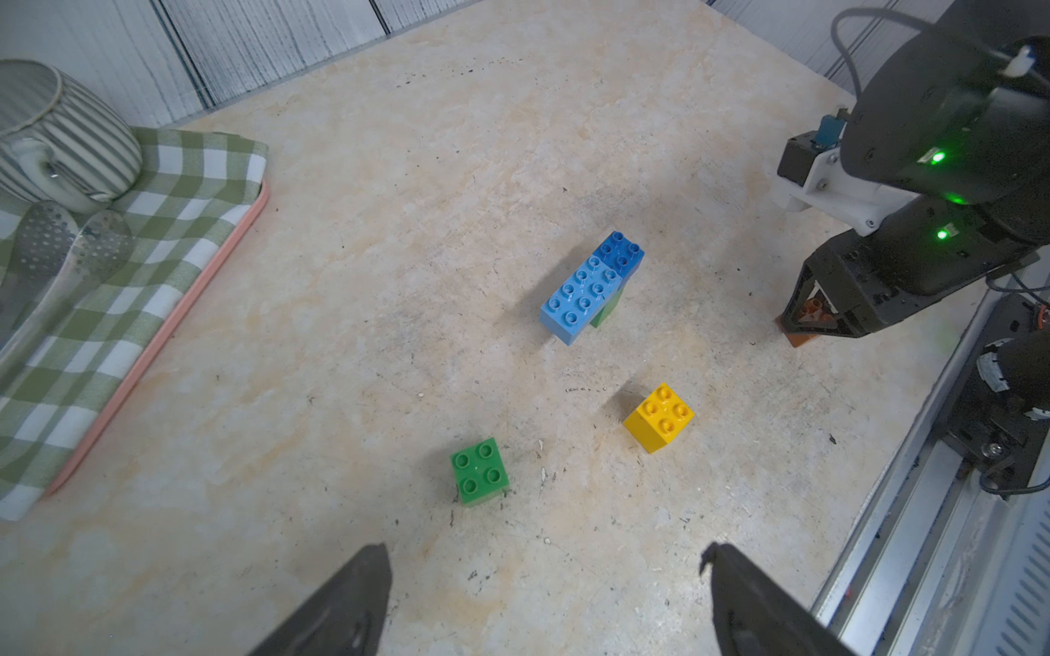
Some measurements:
### Grasp planning: width of the loose green brick near (479, 472)? I need it in millimeters.
Somewhere near 32 millimetres.

### So how far is the glossy yellow brick near (659, 417) from the loose green brick near (479, 472)? I need it in millimeters.
Roughly 131 millimetres in a straight line.

